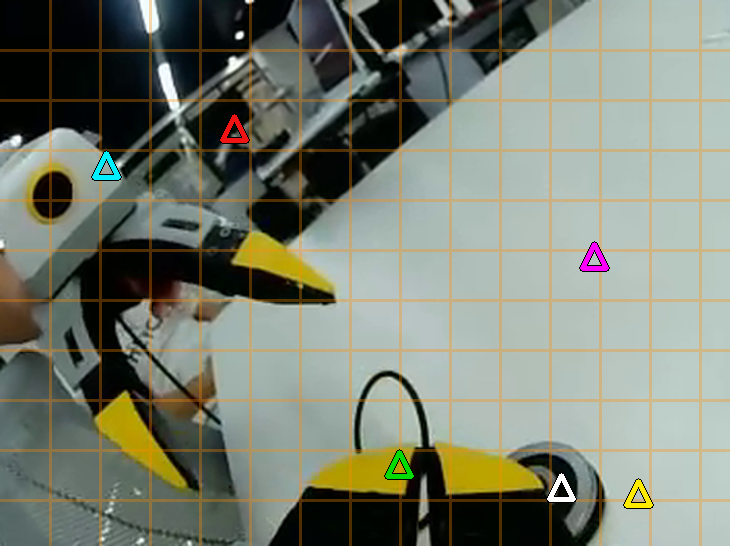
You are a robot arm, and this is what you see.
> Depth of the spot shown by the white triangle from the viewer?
The depth is 119 millimeters.
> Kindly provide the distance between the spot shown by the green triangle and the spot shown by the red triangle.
Just about 3338 millimeters.
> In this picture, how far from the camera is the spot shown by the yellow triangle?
Its depth is about 113 millimeters.
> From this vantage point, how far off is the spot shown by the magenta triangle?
212 millimeters or so.
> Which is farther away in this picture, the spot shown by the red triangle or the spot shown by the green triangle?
The spot shown by the red triangle sits farther back.
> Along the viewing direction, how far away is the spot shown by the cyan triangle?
I'd say 187 millimeters.
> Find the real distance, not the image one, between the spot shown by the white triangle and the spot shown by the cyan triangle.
About 237 millimeters, straight-line.
